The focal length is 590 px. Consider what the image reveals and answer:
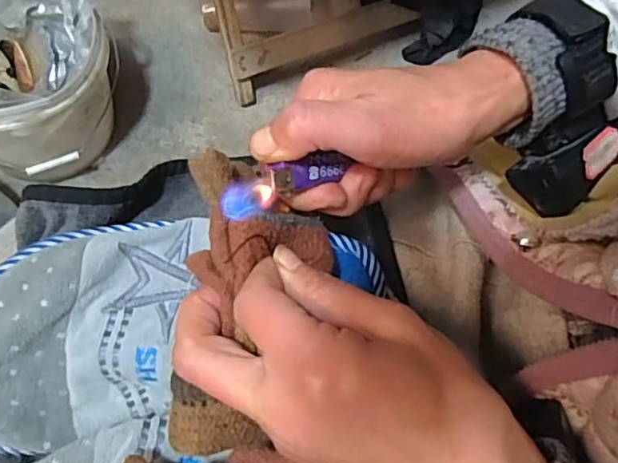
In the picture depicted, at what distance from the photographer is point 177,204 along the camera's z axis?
376 millimetres

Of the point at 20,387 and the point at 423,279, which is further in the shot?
the point at 423,279

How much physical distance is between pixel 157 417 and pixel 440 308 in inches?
6.51

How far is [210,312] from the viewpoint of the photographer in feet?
0.765

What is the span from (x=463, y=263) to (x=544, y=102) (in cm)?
11.2

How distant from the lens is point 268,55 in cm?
87.1

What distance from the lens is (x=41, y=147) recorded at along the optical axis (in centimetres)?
76.3

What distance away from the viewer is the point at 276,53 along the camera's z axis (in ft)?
2.874

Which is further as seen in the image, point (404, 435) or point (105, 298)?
point (105, 298)

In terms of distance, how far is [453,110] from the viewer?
0.802 ft

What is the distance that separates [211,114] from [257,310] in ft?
2.484

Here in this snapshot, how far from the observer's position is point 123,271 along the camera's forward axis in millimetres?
303

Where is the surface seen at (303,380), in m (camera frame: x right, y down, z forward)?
(-0.002, 0.047, 0.192)

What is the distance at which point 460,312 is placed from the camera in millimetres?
325

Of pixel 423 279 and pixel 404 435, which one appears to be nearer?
pixel 404 435

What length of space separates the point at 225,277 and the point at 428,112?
0.107 meters

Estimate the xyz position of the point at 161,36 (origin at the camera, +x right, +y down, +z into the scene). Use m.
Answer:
(-0.254, -0.335, 0.962)

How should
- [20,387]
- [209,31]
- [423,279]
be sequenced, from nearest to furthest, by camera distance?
1. [20,387]
2. [423,279]
3. [209,31]

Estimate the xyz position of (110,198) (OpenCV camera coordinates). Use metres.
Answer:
(-0.115, -0.020, 0.331)

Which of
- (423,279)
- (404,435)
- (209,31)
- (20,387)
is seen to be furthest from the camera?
(209,31)

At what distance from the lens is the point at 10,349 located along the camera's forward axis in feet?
0.934

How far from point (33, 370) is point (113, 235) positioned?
78 millimetres

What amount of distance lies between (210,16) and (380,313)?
851mm
